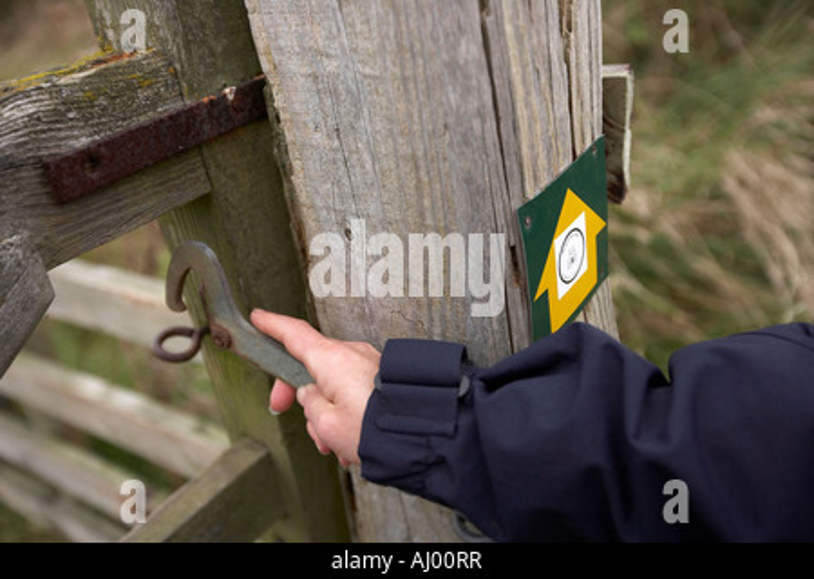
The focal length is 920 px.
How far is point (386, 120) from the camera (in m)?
0.666
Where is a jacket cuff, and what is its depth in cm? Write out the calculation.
Pixel: (411, 409)
Edges: (382, 484), (436, 342)
Size in the image = √((436 − 382)² + (484 − 342)²) = 152 px
True size ≈ 11.3 cm
Distance = focal length × true size / size in the image = 920 × 11.3 / 152 = 68.4 cm
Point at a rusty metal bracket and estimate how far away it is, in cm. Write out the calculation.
Pixel: (152, 142)
Edges: (51, 185), (263, 96)
Size in the image = √((263 − 51)² + (185 − 96)²) = 230 px
True size ≈ 17.1 cm
Distance = focal length × true size / size in the image = 920 × 17.1 / 230 = 68.4 cm
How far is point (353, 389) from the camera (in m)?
0.708
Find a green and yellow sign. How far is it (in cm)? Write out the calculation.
Pixel: (567, 241)
Edges: (545, 335), (599, 138)
Size in the image = √((599 − 545)² + (335 − 138)²) = 204 px
True size ≈ 16.7 cm
Distance = focal length × true size / size in the image = 920 × 16.7 / 204 = 75.3 cm
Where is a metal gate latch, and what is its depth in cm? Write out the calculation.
Pixel: (221, 319)
Edges: (169, 268), (301, 386)
Size in the image = √((301 − 169)² + (386 − 268)²) = 177 px
True size ≈ 14.7 cm
Distance = focal length × true size / size in the image = 920 × 14.7 / 177 = 76.4 cm
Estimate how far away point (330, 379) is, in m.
0.722
